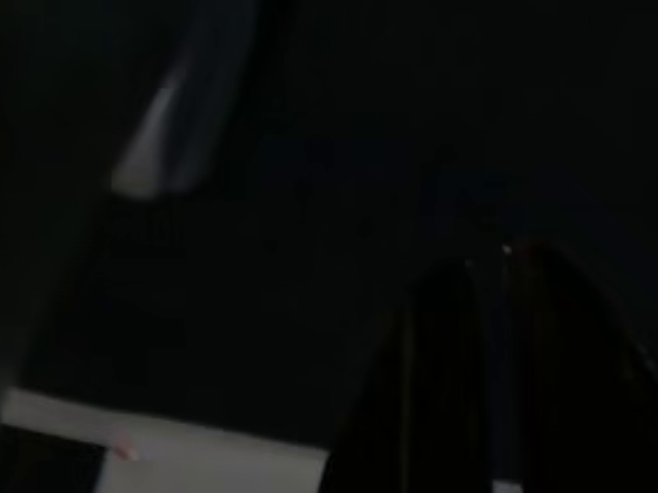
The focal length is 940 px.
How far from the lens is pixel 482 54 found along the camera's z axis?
0.613 metres

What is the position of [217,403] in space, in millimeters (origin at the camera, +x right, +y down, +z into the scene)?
(-81, 115, 730)

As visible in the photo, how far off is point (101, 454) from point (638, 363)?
70.4cm

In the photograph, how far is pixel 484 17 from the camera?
603 mm

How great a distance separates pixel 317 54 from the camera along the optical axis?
2.006 feet

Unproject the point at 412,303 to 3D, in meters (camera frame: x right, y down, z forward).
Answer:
(0.008, 0.005, 0.093)

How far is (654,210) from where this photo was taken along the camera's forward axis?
651 mm

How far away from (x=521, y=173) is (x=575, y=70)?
80 millimetres

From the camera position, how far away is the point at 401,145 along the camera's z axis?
63.5 cm

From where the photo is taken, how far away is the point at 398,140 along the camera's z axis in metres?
0.634

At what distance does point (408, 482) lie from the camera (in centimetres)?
7.3

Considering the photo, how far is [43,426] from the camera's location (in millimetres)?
729

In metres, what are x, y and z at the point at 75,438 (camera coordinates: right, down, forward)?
(-0.185, 0.139, 0.734)

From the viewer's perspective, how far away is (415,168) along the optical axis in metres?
0.642
